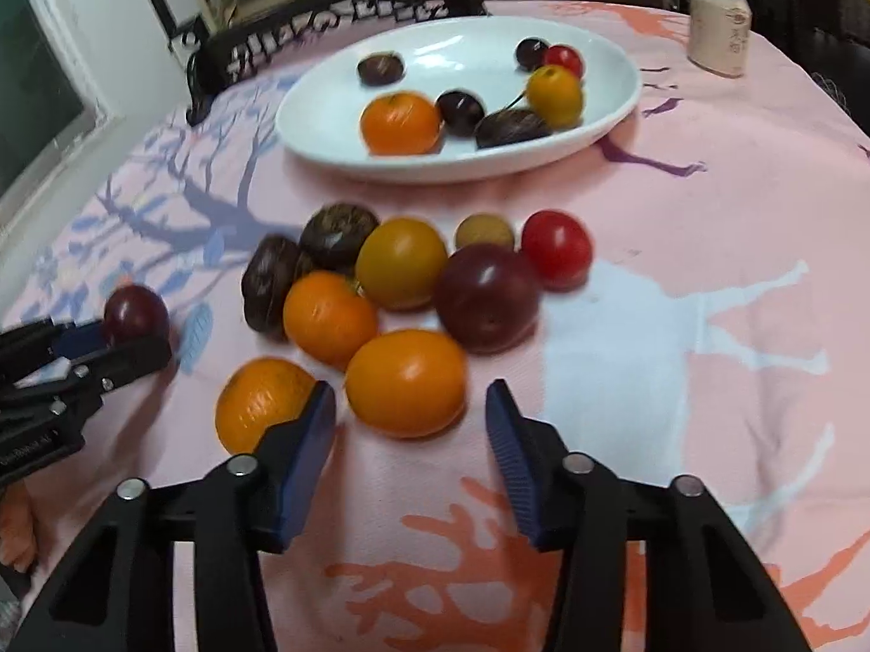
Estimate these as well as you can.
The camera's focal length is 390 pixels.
Question: relative to the oval orange fruit at pixel (405, 383), is the small dark plum at pixel (134, 314) left or right in the picture?
Answer: left

Question: Compared with the red tomato-like fruit at pixel (556, 247), is the oval orange fruit at pixel (405, 383) further right or left in the photo?
Answer: left

Question: Keeping the camera still, which direction would the rounder orange at pixel (257, 403) have to move to be centred left-to-right in the image? Answer left or right.
Answer: right

